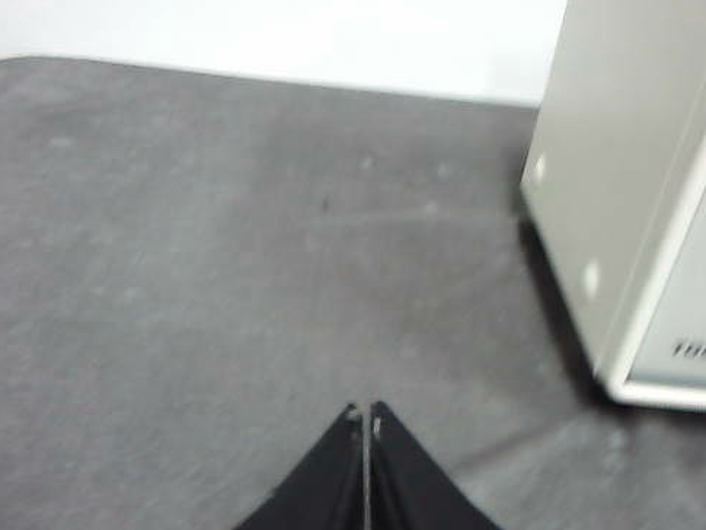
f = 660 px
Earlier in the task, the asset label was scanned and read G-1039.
How far away from the viewer does the spot at pixel (320, 291) sit?
=> 37cm
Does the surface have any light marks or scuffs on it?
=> Yes, there are some light marks and scuffs on it.
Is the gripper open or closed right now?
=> The gripper looks closed, or very nearly so, with its tips almost touching.
Depth of the spot at pixel (565, 345) from the viewer?
=> 35cm
The point at (683, 162) or the spot at pixel (479, 514), which one's closer?
=> The spot at pixel (479, 514)
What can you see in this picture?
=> A dark grey, scuffed surface stretches out in front of a dark two-fingered gripper, with part of a pale, boxy object on the right and a white area behind.
how far between the point at (683, 162) and the spot at pixel (610, 141)
=> 7cm
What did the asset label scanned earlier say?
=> It read G-1039.
